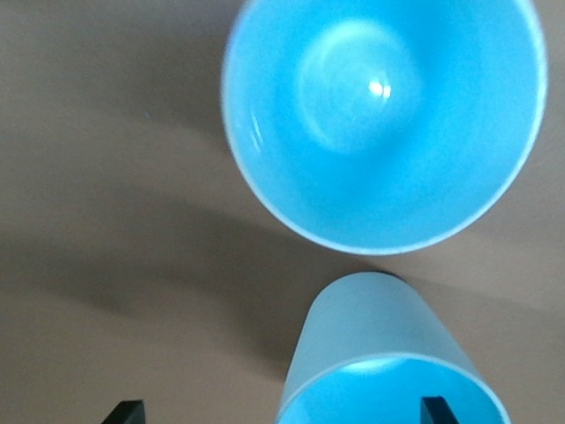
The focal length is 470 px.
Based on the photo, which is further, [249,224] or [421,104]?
[249,224]

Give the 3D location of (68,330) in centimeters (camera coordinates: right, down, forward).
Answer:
(-10.4, 5.8, 23.1)

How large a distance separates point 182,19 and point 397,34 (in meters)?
0.083

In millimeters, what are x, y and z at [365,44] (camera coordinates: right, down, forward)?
(32, -65, 182)

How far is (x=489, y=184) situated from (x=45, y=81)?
6.91 inches

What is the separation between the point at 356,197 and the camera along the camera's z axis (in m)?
0.160

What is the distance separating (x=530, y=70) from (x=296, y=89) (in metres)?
0.087

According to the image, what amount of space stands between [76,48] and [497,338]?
0.740 ft

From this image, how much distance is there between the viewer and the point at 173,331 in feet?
0.746

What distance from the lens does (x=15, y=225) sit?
218mm

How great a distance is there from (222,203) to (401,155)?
0.261ft

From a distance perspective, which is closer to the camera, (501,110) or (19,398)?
(501,110)

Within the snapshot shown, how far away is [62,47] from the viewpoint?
19.4 cm

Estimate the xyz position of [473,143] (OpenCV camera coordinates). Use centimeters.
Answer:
(6.1, -2.2, 14.6)

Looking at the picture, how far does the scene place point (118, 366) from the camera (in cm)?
23.5

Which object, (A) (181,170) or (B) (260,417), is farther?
(B) (260,417)

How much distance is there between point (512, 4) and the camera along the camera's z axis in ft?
0.433

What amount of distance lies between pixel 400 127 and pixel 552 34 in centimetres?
6.9

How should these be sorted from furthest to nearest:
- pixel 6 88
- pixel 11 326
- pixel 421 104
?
pixel 11 326 > pixel 6 88 > pixel 421 104

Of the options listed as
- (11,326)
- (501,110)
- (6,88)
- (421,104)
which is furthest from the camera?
(11,326)

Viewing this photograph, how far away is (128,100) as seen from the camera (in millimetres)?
198

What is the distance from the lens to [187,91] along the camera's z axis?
0.641ft

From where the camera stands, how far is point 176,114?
198 millimetres
